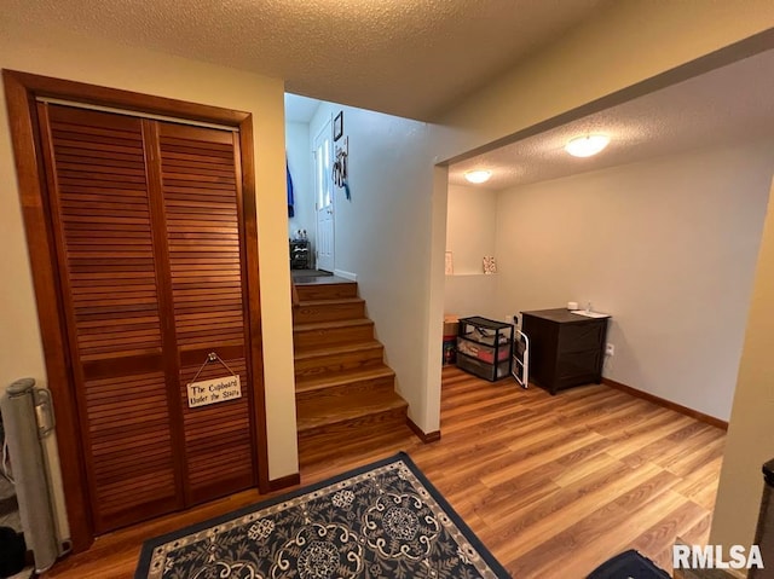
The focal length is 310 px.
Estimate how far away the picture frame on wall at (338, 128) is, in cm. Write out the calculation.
Opposite edges: (338, 113), (338, 140)
True size ≈ 32.1 cm
Size in the image = 140 - 113 = 27 px
Distance = focal length × true size / size in the image = 310 × 32.1 / 27 = 368.6 cm
